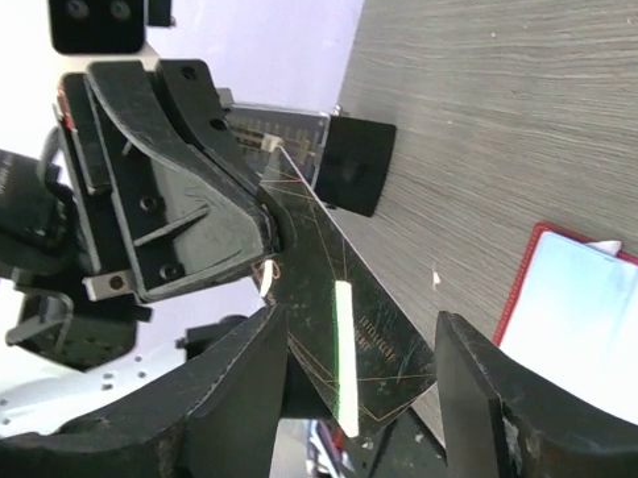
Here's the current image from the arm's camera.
**Depth reading at pixel (19, 202)?
[1] 193 millimetres
[2] 293 millimetres**
[2]

**Estimate how far from the lens pixel (485, 138) is.
[1] 626 millimetres
[2] 407 millimetres**
[2]

**How far is pixel (485, 138) from pixel (306, 5)?
[1] 409 millimetres
[2] 956 millimetres
[3] 626 millimetres**
[1]

